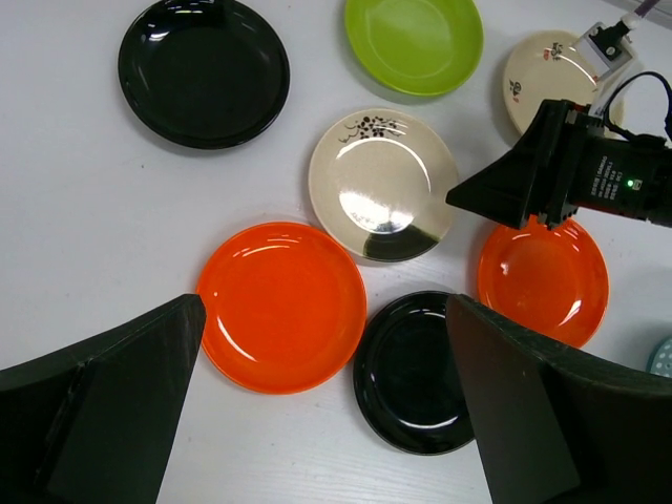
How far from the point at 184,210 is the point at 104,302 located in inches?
4.09

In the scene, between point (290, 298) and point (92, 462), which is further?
point (290, 298)

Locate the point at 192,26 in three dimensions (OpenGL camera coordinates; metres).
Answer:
(-0.137, 0.217, -0.382)

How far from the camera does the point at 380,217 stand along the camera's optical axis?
405 mm

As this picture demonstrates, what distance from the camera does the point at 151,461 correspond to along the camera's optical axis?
0.110 m

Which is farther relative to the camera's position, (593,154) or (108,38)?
(108,38)

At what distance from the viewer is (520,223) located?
12.97 inches

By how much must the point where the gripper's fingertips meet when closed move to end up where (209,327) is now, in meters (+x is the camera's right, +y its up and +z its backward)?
(-0.106, -0.043, -0.204)

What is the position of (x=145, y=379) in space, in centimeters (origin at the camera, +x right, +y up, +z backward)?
(-5.1, -3.2, -10.6)

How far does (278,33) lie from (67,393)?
41.4 cm

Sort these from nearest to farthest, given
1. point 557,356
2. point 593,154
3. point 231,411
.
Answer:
point 557,356, point 593,154, point 231,411

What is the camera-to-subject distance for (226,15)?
1.262 ft

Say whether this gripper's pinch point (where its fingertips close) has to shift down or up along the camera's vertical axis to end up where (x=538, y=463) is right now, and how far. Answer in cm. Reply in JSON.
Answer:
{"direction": "down", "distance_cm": 2.6}

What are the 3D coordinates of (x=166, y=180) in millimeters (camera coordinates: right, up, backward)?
(-156, 70, -370)

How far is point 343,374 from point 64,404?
1.051 feet

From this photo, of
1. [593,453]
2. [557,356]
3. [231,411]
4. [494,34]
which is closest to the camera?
[593,453]

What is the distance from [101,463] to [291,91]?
37.7 cm

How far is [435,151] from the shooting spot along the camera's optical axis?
1.390 feet

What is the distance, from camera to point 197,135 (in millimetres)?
367

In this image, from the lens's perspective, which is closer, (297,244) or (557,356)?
(557,356)

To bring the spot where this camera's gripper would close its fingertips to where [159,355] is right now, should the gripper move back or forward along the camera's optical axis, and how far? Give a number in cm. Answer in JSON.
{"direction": "back", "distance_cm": 3.5}

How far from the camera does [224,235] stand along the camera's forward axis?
37.5cm

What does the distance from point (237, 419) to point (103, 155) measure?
262 mm

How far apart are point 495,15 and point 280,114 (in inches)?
10.89

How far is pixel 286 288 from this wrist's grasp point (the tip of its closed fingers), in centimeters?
22.9

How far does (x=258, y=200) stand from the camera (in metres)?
0.384

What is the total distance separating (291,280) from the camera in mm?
376
